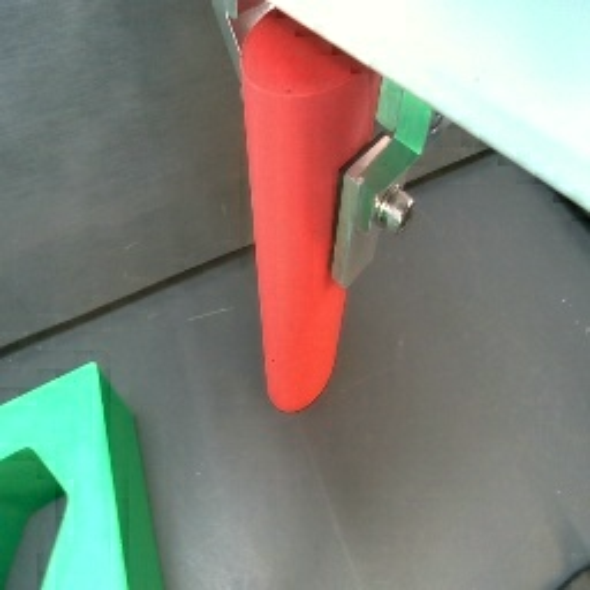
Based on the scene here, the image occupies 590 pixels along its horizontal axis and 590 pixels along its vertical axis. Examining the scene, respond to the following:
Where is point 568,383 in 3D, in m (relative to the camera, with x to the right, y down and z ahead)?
(0.172, 0.040, 0.219)

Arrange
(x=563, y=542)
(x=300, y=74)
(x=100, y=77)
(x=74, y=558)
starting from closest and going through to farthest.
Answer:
(x=300, y=74) → (x=74, y=558) → (x=563, y=542) → (x=100, y=77)

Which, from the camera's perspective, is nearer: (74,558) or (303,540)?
(74,558)

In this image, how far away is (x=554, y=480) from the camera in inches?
7.68

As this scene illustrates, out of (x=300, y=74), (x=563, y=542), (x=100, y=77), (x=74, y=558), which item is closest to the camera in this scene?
(x=300, y=74)

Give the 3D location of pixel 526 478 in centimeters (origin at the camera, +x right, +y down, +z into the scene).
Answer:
(13.0, 7.4, 19.5)

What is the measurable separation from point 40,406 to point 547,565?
24.8cm

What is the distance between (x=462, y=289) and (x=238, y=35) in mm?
197

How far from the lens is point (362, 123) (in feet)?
0.377

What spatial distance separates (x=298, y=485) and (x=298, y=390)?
1.49 inches

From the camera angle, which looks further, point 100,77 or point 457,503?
point 100,77

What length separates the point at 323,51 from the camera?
0.105 meters

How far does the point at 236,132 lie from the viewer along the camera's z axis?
242 millimetres

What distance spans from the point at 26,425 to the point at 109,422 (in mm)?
34

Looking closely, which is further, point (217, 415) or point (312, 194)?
point (217, 415)

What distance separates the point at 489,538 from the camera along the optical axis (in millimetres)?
183

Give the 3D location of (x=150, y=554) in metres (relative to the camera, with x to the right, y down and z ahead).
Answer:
(-0.064, 0.090, 0.168)

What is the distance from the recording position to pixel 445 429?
207 mm

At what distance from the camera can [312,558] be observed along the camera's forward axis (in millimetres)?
179

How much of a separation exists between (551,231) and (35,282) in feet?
1.194

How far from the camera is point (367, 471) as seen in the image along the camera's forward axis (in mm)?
197

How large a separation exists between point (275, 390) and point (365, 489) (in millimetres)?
63

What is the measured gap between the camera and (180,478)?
7.69 inches
